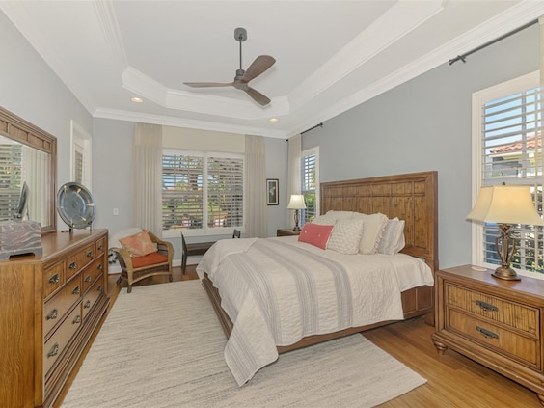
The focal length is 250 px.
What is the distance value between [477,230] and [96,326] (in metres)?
4.08

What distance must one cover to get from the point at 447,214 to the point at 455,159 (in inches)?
23.7

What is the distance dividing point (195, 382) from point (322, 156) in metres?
4.09

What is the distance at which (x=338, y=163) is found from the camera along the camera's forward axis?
4475 millimetres

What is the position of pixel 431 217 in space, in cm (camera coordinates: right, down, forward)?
(179, 15, 284)

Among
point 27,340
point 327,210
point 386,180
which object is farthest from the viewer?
point 327,210

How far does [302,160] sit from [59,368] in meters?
4.95

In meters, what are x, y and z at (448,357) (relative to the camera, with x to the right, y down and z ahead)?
(1.56, 1.35, 2.24)

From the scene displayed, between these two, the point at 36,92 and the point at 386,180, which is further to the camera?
the point at 386,180

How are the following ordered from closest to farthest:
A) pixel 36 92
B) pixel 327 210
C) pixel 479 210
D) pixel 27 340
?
pixel 27 340
pixel 479 210
pixel 36 92
pixel 327 210

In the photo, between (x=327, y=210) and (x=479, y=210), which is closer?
(x=479, y=210)

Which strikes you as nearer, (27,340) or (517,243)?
(27,340)

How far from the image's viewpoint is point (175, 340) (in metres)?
2.47

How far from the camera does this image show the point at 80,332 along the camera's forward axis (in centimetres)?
220

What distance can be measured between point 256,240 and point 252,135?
9.69ft

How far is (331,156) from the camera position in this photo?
4645 millimetres

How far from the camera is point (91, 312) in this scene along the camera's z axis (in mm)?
2532

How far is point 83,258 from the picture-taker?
7.58 ft

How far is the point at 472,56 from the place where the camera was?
257 centimetres

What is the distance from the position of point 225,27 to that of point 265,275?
2681 millimetres

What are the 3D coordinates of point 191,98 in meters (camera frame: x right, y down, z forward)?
(-1.48, -1.93, 4.52)

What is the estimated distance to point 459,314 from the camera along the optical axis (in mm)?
2159

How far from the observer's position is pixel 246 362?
72.8 inches
